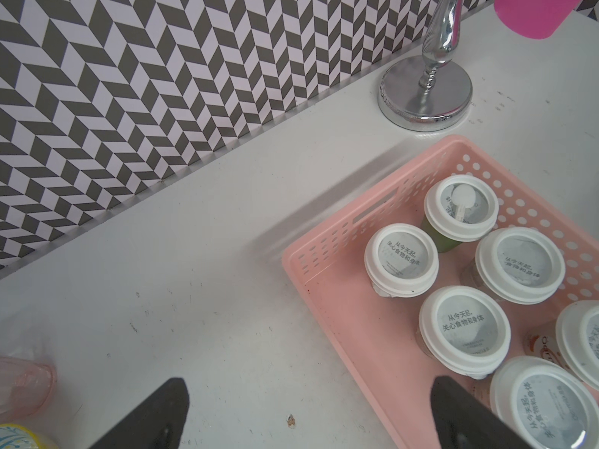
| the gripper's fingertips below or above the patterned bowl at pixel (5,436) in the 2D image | above |
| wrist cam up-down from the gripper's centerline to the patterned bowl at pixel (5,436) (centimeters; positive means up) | -17.3 |
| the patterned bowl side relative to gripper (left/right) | left |
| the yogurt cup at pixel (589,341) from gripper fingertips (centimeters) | 29.3 |
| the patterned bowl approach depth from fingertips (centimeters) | 7.0 |
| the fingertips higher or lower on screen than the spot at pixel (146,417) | higher |
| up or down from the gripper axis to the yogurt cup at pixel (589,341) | down |
